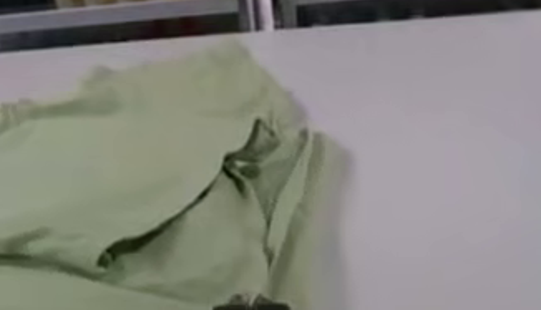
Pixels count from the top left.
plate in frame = False.
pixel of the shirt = <2, 181>
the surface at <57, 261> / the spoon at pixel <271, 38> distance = Not in frame.
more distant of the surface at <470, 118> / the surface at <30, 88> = The surface at <30, 88>.
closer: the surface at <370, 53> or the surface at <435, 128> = The surface at <435, 128>.
